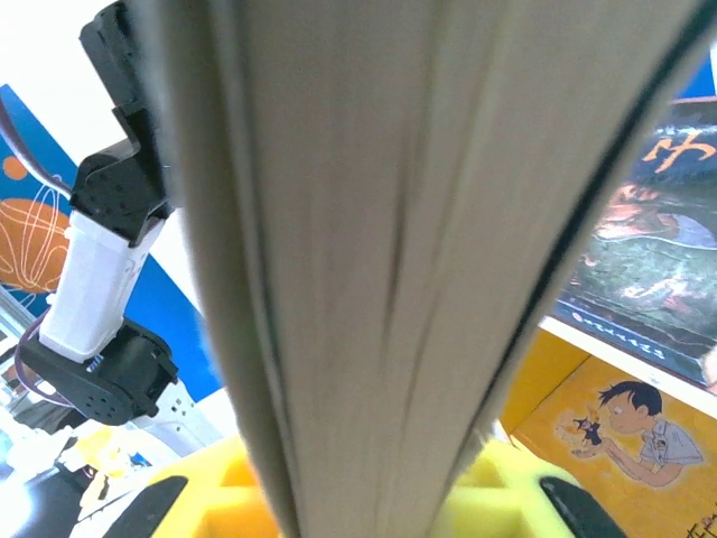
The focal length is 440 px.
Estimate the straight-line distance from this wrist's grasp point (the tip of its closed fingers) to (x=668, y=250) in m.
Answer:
0.15

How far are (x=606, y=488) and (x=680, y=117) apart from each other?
269 millimetres

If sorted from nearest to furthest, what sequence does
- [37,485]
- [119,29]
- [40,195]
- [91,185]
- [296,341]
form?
1. [296,341]
2. [119,29]
3. [91,185]
4. [37,485]
5. [40,195]

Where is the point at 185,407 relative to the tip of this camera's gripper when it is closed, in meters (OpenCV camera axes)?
(-0.198, 0.126, 0.411)

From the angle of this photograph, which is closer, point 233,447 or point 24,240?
point 233,447

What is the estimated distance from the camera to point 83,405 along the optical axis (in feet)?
1.48

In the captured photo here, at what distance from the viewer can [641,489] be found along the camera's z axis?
0.32 metres

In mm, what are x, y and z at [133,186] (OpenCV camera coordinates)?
(-159, -59, 313)

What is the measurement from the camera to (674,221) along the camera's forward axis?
0.18 m

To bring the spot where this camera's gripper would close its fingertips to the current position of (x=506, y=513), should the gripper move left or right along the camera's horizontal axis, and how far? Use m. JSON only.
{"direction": "right", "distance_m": 0.018}

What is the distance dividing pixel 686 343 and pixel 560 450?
28.3 centimetres

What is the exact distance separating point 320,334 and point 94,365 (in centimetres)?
47.4

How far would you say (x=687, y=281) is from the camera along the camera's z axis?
15.4 cm

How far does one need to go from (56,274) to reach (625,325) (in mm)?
837

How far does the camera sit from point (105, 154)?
1.026 feet

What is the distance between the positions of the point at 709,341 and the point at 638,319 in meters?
0.02

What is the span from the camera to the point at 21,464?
0.54 metres

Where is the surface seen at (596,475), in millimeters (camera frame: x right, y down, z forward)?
(190, 164, 345)

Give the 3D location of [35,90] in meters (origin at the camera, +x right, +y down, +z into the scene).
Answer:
(-0.472, -0.263, 0.642)

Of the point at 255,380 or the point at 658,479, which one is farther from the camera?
the point at 658,479

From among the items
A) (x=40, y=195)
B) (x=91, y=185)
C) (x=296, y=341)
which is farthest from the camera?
(x=40, y=195)

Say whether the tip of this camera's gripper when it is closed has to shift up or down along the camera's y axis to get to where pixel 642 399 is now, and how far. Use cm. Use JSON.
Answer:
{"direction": "down", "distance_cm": 7.7}

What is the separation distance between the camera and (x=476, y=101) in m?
0.05

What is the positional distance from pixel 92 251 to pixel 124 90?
0.463ft

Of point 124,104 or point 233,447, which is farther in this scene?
point 124,104

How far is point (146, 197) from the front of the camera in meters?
0.32

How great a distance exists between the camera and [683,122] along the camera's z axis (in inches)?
9.08
